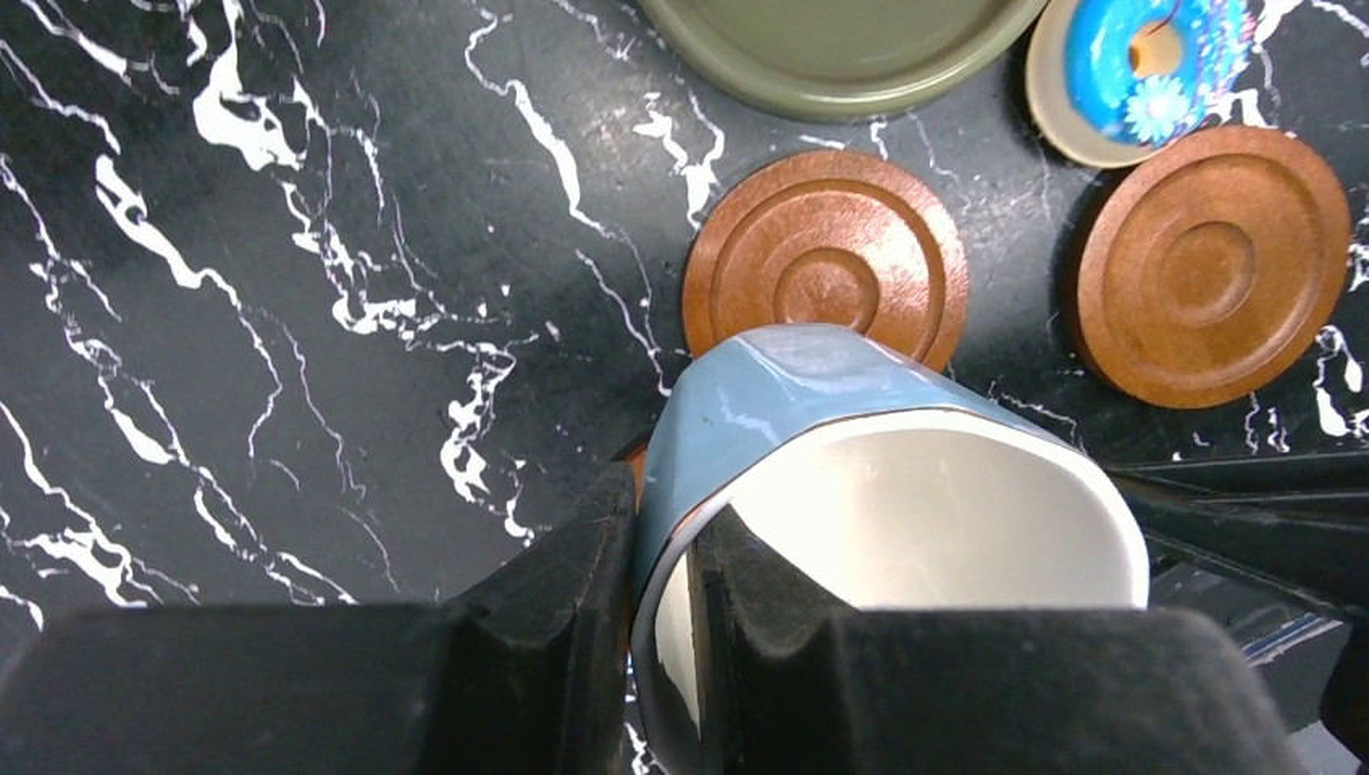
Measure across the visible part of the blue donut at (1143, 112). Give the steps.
True size ~ 5.6 cm
Opposite edges: (1066, 73), (1237, 73)
Apparent size = 1237 - 1066 = 171 px
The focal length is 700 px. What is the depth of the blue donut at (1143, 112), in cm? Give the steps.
Distance from the camera = focal length * true size / apparent size = 700 * 5.6 / 171 = 22.9 cm
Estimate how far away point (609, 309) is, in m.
0.271
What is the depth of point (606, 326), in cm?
27.3
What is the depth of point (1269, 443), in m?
0.303
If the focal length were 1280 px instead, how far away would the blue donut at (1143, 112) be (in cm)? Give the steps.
Distance from the camera = focal length * true size / apparent size = 1280 * 5.6 / 171 = 41.9 cm
